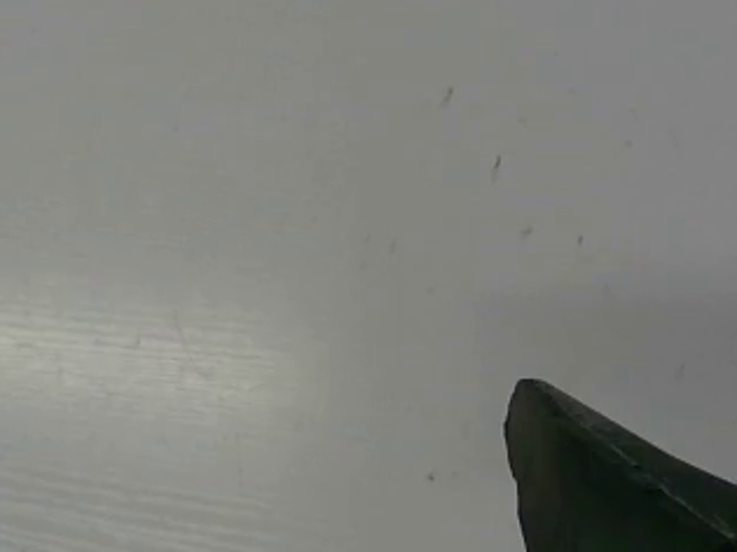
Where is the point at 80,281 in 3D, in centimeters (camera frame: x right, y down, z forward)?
(-12.3, 0.2, 38.1)

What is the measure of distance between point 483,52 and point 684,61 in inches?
3.04

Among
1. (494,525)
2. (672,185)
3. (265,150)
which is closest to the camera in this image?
(494,525)

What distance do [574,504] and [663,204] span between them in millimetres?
258

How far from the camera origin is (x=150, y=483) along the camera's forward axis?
35.5cm

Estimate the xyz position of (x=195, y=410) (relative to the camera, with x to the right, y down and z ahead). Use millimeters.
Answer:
(-69, 53, 360)

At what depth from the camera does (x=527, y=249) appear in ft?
1.181

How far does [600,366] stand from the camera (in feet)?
1.132

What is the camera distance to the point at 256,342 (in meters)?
0.364

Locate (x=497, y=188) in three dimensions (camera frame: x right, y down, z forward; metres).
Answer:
(0.049, -0.034, 0.368)

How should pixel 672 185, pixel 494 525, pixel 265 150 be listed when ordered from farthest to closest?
pixel 265 150 → pixel 672 185 → pixel 494 525

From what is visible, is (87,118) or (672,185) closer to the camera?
(672,185)

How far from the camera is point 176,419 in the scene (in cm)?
36.0

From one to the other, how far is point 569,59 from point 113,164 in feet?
0.641

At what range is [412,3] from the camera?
393mm

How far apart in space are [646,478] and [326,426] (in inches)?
10.05

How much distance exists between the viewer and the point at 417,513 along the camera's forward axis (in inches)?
13.37

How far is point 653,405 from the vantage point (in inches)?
13.35

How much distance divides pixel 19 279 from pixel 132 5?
13.5cm

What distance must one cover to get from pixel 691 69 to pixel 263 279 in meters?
0.186

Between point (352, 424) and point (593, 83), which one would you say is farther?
point (593, 83)

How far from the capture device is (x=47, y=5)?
420 millimetres
